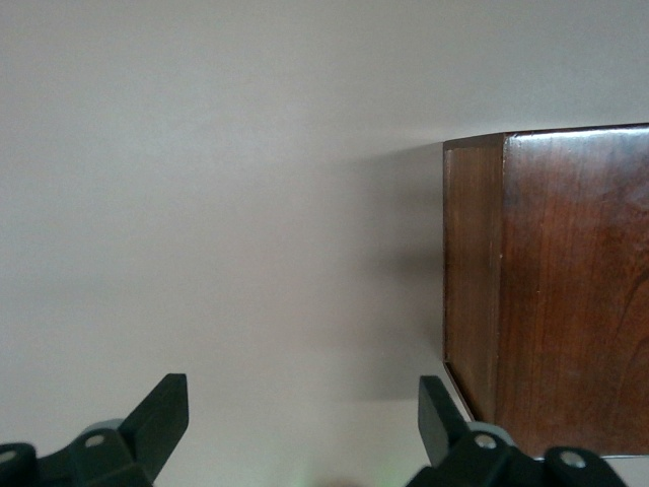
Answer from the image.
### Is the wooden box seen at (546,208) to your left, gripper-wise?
no

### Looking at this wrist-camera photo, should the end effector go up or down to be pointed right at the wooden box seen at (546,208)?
up

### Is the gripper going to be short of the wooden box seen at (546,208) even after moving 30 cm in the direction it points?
no

